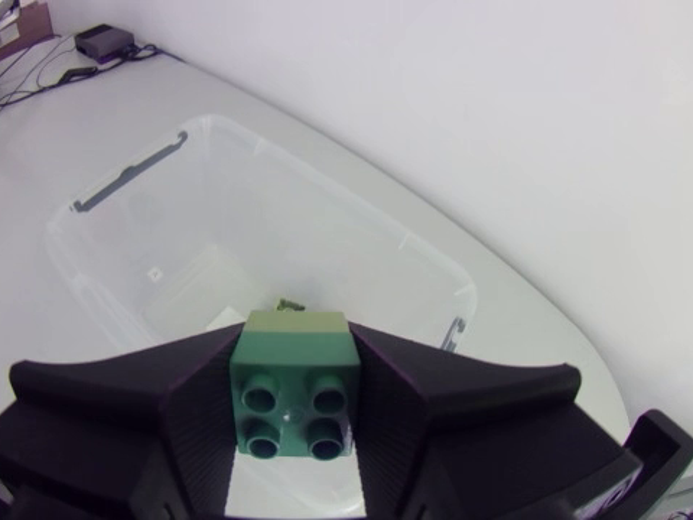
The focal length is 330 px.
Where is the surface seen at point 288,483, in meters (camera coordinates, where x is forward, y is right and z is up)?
(0.272, -0.050, -0.226)

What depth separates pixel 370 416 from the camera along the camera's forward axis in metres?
0.072

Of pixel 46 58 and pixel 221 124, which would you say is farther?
pixel 46 58

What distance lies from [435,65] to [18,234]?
0.661m

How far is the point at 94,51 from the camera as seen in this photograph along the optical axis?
1.790 feet

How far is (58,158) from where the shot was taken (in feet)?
1.285

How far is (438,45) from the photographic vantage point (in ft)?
1.178

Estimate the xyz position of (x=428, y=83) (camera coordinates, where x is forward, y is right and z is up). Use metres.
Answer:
(0.406, 0.123, 0.245)

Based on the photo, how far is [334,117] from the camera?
1.781ft

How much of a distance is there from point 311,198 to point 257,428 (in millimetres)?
211

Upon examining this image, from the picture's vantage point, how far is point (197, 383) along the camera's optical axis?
52 mm

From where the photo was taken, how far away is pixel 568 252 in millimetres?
436

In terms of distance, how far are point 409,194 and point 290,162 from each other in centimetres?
31.5

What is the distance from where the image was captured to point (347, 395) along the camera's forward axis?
0.080 meters

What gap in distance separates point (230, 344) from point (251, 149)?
22.7cm

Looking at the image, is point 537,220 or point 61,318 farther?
point 537,220

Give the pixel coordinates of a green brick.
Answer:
(293,379)

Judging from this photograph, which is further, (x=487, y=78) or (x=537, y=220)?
(x=537, y=220)
